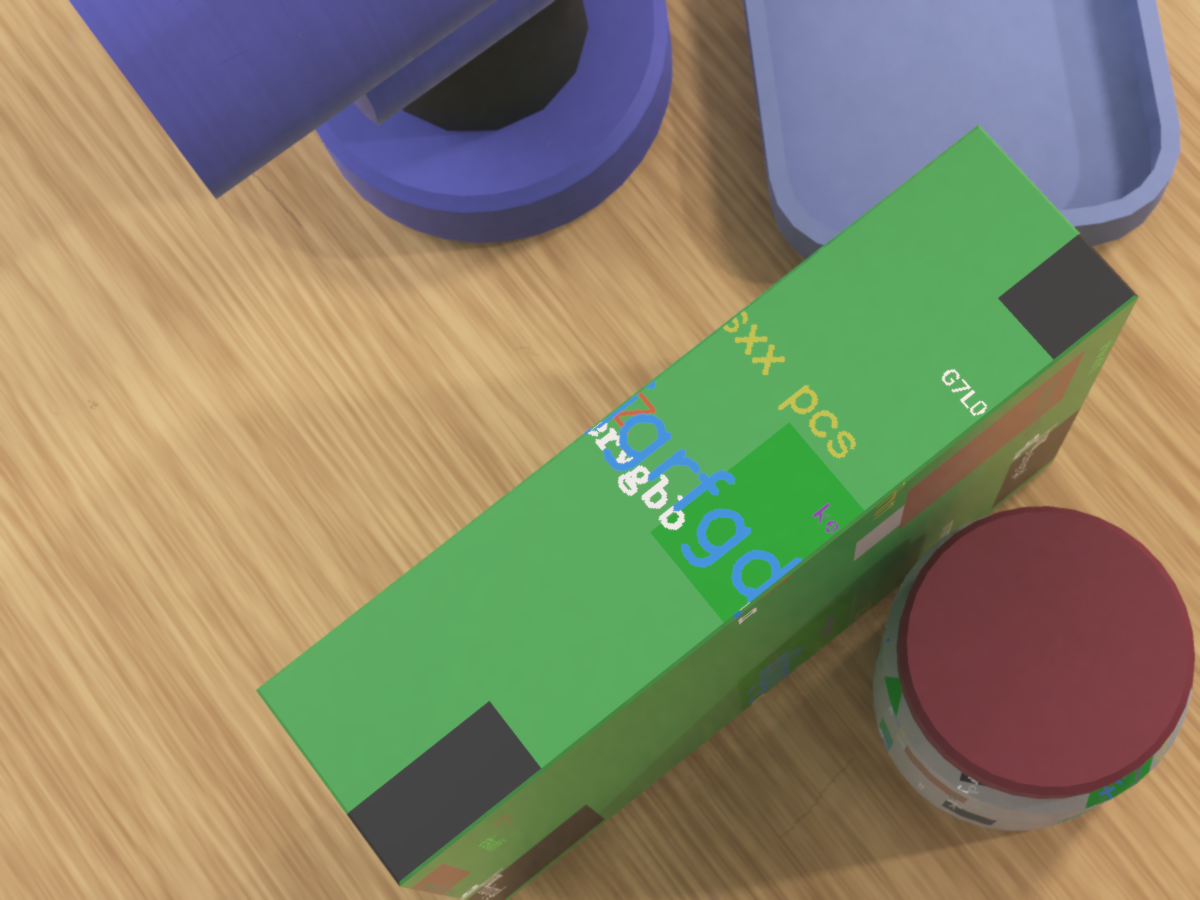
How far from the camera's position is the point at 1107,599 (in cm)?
51.5

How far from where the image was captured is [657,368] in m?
0.640

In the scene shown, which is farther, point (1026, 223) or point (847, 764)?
point (847, 764)

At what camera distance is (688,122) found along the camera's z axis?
2.165ft

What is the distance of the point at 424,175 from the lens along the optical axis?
2.053 ft

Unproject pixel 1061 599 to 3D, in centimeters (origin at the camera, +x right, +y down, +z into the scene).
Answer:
(11.8, 3.8, 51.6)

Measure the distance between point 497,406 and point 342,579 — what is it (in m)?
0.073

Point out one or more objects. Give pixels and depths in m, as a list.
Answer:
- jar (1032, 668): 0.512 m

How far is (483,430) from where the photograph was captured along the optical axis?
0.640 meters

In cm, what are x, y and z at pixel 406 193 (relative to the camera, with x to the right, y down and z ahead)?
(-6.0, -7.9, 62.7)

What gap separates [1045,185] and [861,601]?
0.505ft

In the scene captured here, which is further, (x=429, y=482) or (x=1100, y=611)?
(x=429, y=482)

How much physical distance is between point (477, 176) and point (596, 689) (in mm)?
222

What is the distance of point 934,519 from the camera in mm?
544

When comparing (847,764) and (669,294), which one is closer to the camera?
(847,764)

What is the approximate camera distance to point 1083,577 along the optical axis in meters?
0.517

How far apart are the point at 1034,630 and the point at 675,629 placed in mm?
111

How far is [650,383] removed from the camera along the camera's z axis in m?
0.470
